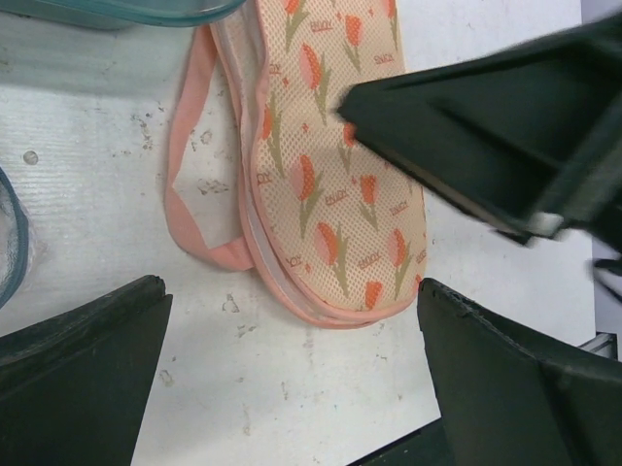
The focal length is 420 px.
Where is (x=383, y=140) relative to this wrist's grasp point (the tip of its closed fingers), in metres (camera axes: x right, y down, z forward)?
(0.033, -0.052, 0.002)

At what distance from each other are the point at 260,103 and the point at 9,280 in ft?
0.53

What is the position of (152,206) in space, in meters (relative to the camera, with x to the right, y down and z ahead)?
(-0.095, -0.016, 0.251)

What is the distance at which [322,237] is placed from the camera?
288 millimetres

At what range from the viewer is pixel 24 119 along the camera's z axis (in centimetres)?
21.2

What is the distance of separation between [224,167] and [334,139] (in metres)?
0.08

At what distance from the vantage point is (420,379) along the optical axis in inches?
15.65

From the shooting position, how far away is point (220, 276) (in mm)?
276

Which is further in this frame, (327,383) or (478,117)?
(327,383)

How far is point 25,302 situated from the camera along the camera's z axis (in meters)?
0.21

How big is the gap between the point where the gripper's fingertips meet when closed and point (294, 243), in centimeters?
12.0

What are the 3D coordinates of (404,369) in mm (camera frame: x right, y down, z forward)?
(86, 125, 384)

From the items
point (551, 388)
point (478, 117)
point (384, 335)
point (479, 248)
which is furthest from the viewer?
point (479, 248)

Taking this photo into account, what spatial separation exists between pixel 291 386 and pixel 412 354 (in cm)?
13.8

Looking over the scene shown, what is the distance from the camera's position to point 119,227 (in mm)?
239

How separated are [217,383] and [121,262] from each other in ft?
0.33

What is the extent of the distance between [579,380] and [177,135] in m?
0.25

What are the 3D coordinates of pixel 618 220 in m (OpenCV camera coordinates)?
(0.122, -0.005, 0.166)

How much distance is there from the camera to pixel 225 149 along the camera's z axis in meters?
0.28

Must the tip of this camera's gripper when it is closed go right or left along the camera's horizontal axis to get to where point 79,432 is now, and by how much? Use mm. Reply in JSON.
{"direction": "left", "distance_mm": 44}

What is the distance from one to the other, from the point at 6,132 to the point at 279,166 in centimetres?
14.5

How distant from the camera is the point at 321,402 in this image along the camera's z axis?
32.4 cm

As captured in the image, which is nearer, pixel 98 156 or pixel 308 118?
pixel 98 156

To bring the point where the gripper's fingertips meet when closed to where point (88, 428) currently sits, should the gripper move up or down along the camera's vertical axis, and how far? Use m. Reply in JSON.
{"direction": "down", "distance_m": 0.027}

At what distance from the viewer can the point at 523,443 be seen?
0.249 ft

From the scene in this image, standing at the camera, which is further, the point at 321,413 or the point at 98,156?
the point at 321,413

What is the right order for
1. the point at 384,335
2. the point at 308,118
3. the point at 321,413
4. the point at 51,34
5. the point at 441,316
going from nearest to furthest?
the point at 441,316
the point at 51,34
the point at 308,118
the point at 321,413
the point at 384,335
